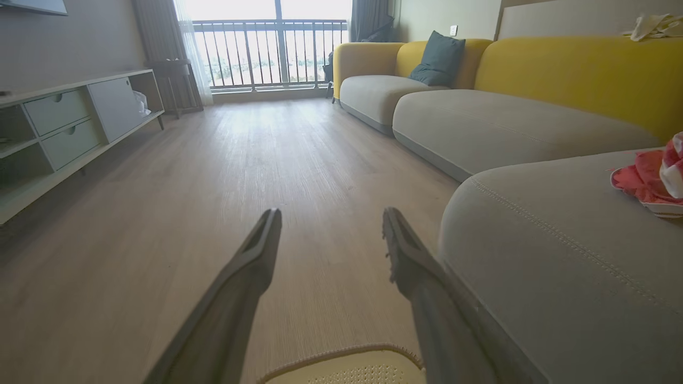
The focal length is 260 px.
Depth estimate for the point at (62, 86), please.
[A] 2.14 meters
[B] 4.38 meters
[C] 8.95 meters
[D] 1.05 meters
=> D
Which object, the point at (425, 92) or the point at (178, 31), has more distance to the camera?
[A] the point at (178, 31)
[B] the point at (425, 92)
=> A
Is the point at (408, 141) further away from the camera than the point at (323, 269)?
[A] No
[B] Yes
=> B
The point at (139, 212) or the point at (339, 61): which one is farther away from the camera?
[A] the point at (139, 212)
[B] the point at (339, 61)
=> B
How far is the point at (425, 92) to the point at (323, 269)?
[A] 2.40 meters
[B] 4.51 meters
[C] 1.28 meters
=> C
